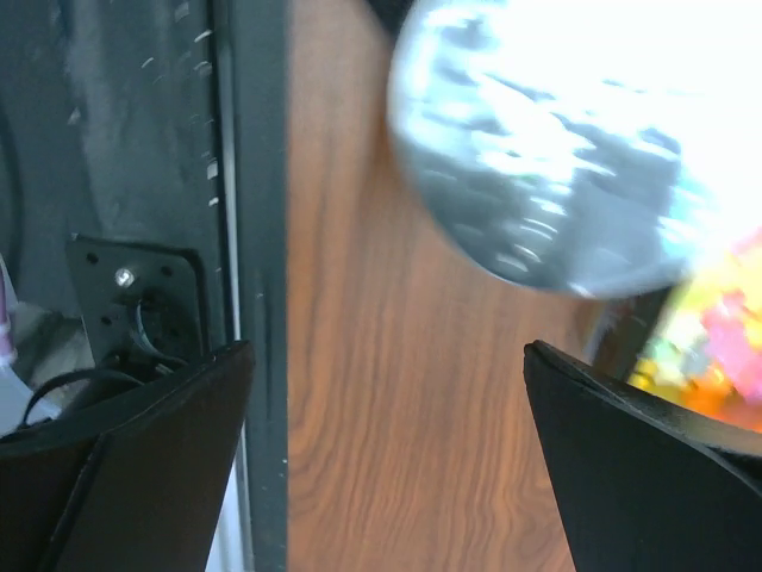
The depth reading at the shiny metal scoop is 10.2 cm.
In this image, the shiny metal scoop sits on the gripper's right.
